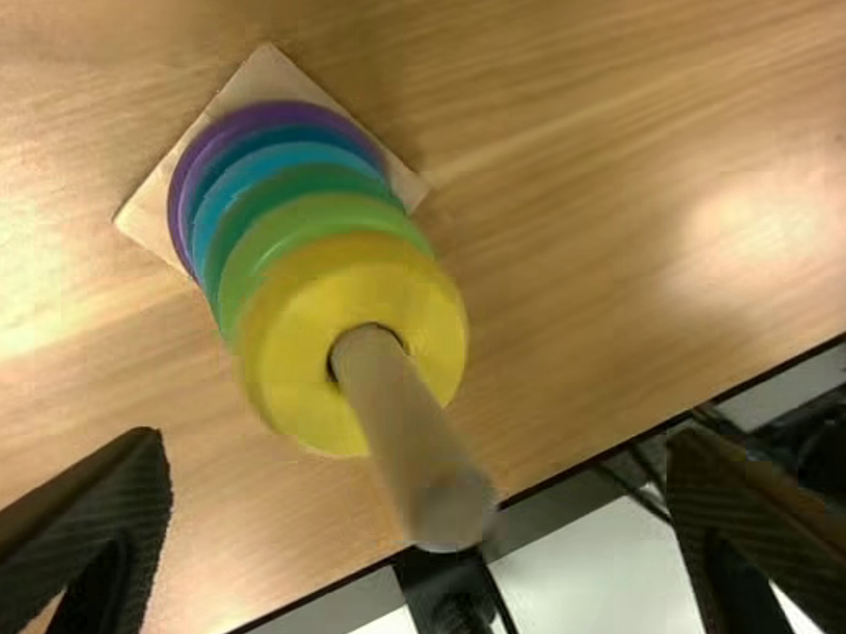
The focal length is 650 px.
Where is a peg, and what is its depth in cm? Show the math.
Location: (412, 450)
Endpoints: (371, 457), (450, 421)
Span in the image = √((450 - 371)² + (457 - 421)²) = 87 px
True span ≈ 1.4 cm
Depth = focal length × true span / span in the image = 650 × 1.4 / 87 = 10.5 cm
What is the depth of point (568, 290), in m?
0.316
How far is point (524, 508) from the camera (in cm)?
36.4
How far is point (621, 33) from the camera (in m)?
0.283
